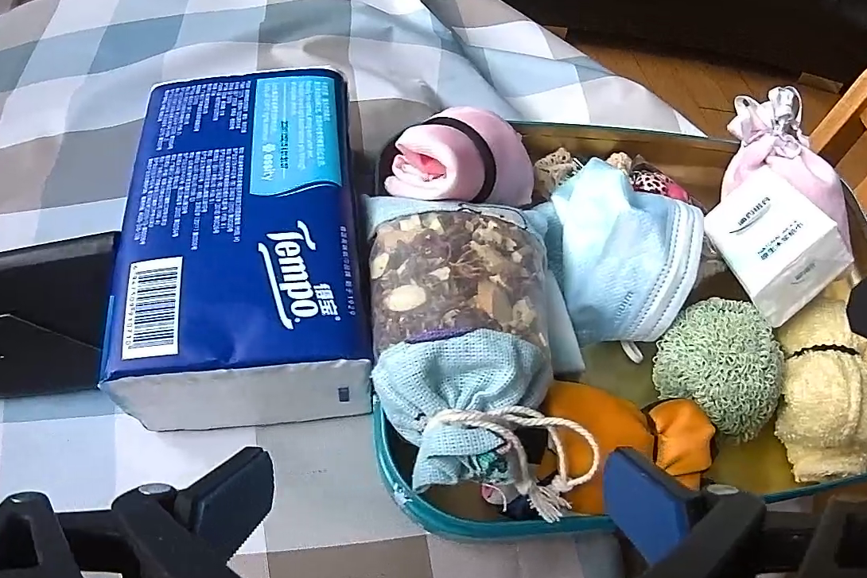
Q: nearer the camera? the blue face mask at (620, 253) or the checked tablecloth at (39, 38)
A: The blue face mask is in front.
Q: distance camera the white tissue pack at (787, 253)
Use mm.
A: About 223 millimeters from the camera.
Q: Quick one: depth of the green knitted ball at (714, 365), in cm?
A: The camera is 22.6 centimeters from the green knitted ball at (714, 365).
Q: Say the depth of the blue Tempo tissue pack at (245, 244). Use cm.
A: 20.8 centimeters, roughly.
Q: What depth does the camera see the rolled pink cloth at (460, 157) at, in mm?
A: That's 231 millimeters.
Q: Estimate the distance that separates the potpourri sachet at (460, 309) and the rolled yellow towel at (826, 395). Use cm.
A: About 16.9 centimeters apart.
